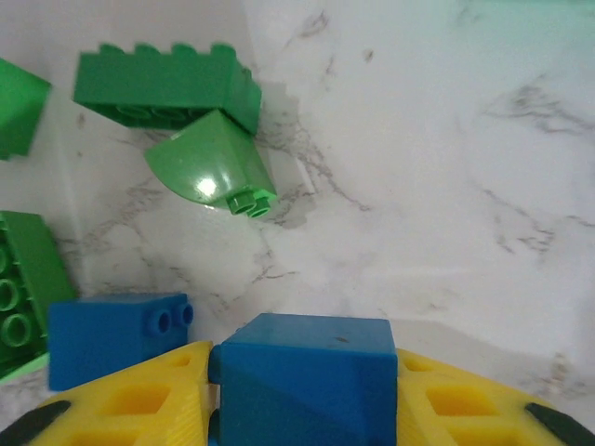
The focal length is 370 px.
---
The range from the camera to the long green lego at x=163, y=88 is 12.7 cm.
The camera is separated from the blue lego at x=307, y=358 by 7.5 cm.
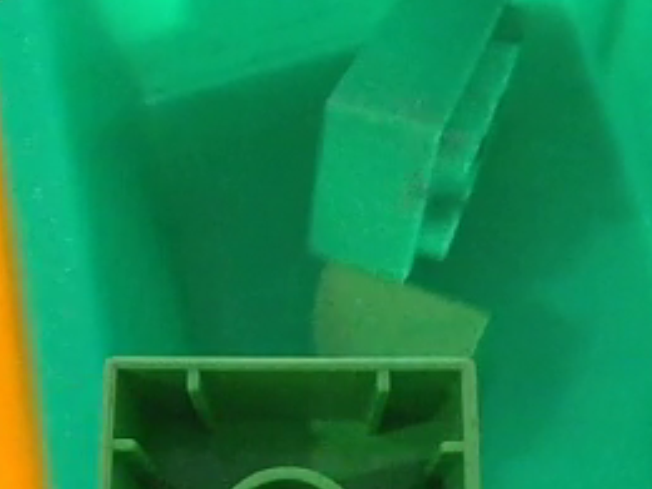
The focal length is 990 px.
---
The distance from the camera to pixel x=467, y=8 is 19.3 cm.
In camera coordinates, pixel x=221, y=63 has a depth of 23.2 cm.
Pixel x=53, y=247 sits 13.9 cm from the camera.
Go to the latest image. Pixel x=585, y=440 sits 19.6 cm from the camera.
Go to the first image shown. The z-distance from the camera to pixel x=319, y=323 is 10.0 cm.
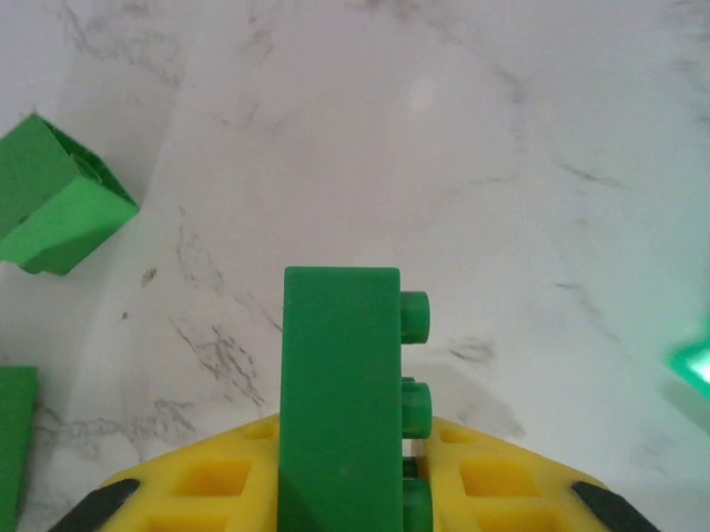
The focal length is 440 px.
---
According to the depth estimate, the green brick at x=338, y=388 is 6.8 cm from the camera.
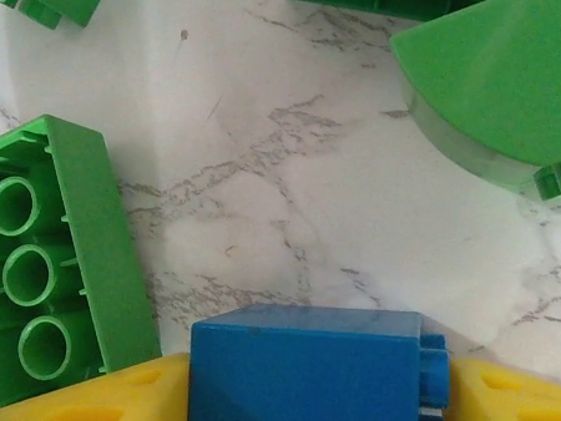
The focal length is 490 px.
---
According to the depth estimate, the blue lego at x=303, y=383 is 8.0 cm from the camera.
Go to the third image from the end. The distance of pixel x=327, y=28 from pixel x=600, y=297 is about 8.4 cm.
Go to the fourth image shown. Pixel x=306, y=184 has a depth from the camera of 11.4 cm.
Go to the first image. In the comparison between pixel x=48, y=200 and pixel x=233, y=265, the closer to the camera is pixel x=233, y=265.
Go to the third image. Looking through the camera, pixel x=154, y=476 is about 6.5 cm away.
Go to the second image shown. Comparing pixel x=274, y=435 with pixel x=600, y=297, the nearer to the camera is pixel x=274, y=435.
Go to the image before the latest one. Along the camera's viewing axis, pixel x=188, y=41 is 17.9 cm out.
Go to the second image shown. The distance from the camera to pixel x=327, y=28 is 22.9 cm.
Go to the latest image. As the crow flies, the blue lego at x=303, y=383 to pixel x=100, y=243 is 5.6 cm.
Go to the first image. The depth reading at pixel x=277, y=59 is 15.1 cm.
